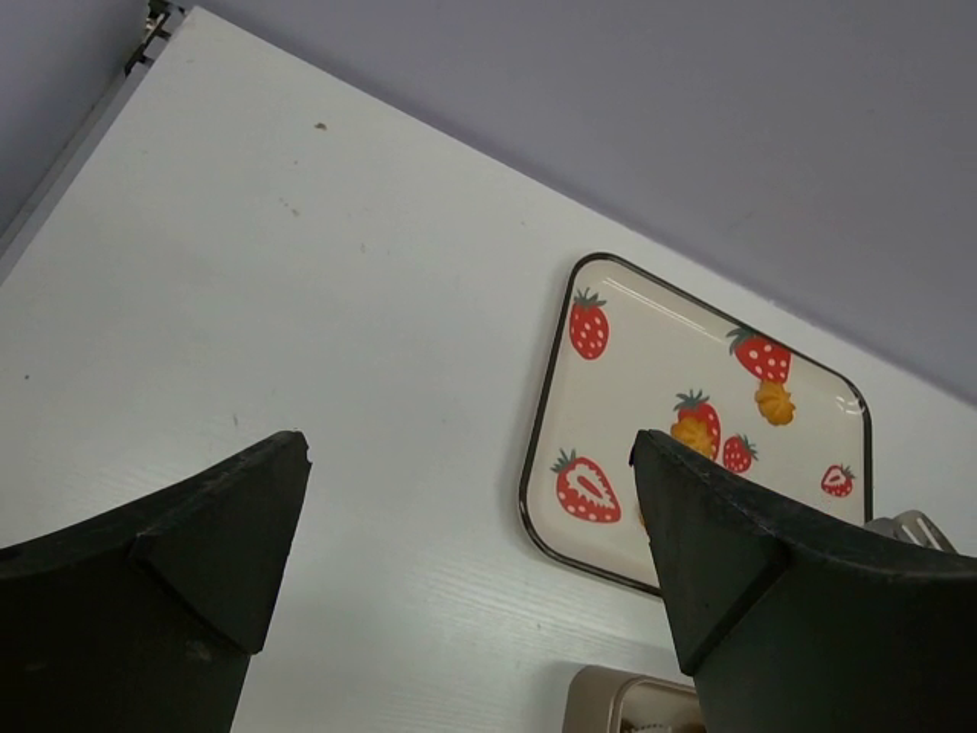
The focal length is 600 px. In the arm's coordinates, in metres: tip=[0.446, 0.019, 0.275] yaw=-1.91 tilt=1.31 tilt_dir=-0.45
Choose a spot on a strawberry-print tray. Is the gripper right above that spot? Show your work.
Strawberry-print tray: at (643, 358)
Going straight down, the gripper lands at: (320, 549)
Offset right in the image ≈ 0.253 m
Offset up in the image ≈ 0.168 m
Image right, in the arm's axes = (cos(yaw), sin(yaw)) = (cos(-1.91), sin(-1.91)) = (-0.333, -0.943)
Image up, in the arm's axes = (-sin(yaw), cos(yaw)) = (0.943, -0.333)
Move = offset right × image right + offset up × image up = 0.253 × (-0.333, -0.943) + 0.168 × (0.943, -0.333) = (0.074, -0.295) m
Target = tip + move = (0.446, 0.019) + (0.074, -0.295) = (0.520, -0.276) m
Distance to move = √(0.074² + (-0.295)²) = 0.304 m
Lined up (within 0.02 m)? 0.304 ≥ 0.02, so no
